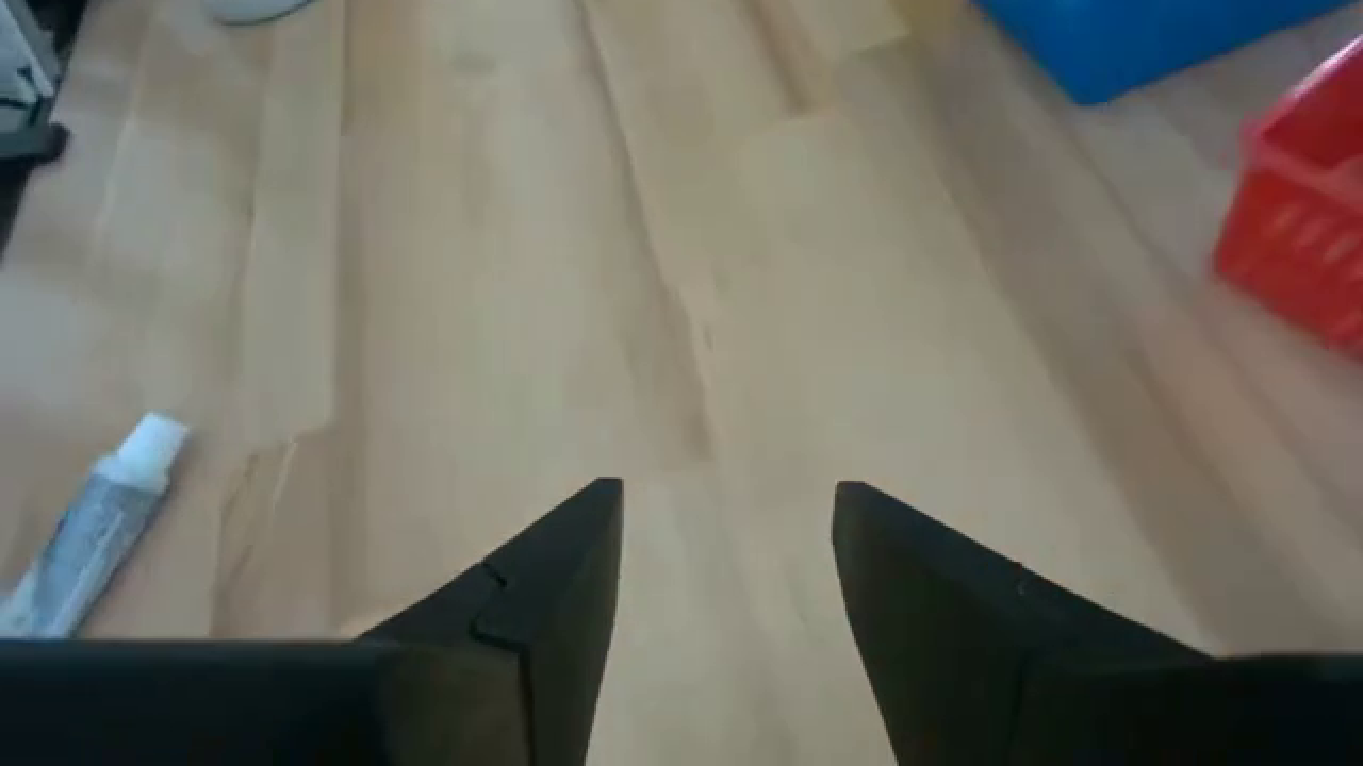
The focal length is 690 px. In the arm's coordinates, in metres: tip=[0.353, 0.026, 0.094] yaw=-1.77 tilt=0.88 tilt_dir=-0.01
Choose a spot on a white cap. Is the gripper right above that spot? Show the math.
White cap: pixel (150, 450)
Going straight down, the gripper lands at: (794, 624)
Gap right in the picture ≈ -0.235 m
Gap up in the picture ≈ 0.067 m
Picture right, in the arm's axes = (cos(yaw), sin(yaw)) = (cos(-1.77), sin(-1.77)) = (-0.198, -0.980)
Picture up, in the arm's axes = (-sin(yaw), cos(yaw)) = (0.980, -0.198)
Move = gap right * picture right + gap up * picture up = -0.235 * (-0.198, -0.980) + 0.067 * (0.980, -0.198) = (0.112, 0.217) m
New position = tip + move = (0.353, 0.026) + (0.112, 0.217) = (0.465, 0.243) m
Length of the move = sqrt(0.112^2 + 0.217^2) = 0.244 m
Lined up (within 0.02 m)? 0.244 >= 0.02, so no
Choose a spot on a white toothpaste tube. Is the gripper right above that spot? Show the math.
White toothpaste tube: pixel (107, 520)
Going straight down, the gripper lands at: (794, 624)
Gap right in the picture ≈ -0.245 m
Gap up in the picture ≈ 0.040 m
Picture right, in the arm's axes = (cos(yaw), sin(yaw)) = (cos(-1.77), sin(-1.77)) = (-0.198, -0.980)
Picture up, in the arm's axes = (-sin(yaw), cos(yaw)) = (0.980, -0.198)
Move = gap right * picture right + gap up * picture up = -0.245 * (-0.198, -0.980) + 0.040 * (0.980, -0.198) = (0.088, 0.232) m
New position = tip + move = (0.353, 0.026) + (0.088, 0.232) = (0.441, 0.258) m
Length of the move = sqrt(0.088^2 + 0.232^2) = 0.248 m
Lined up (within 0.02 m)? 0.248 >= 0.02, so no
